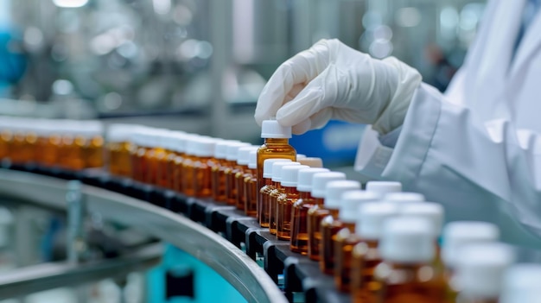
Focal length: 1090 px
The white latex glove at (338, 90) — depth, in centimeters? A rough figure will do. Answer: Estimated at 108 cm.
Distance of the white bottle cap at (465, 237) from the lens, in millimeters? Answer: Roughly 714 mm.
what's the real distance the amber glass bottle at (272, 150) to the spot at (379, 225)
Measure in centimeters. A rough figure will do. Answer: Somewhere around 31 cm.
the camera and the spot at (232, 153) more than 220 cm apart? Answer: Nope
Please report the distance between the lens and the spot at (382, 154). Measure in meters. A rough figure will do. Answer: That's 1.21 m.
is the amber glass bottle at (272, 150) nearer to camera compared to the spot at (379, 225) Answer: Nope
